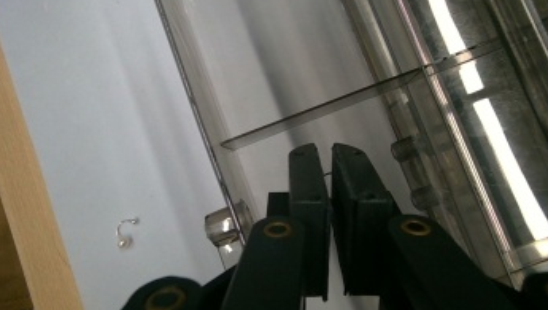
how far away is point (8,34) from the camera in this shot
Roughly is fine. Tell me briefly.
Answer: Looks like 20 cm.
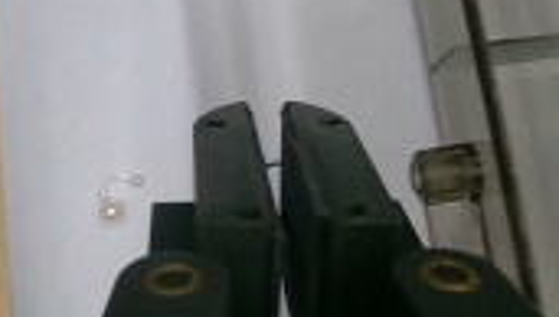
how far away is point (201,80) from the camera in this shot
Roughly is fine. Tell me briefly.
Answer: Looks like 22 cm.
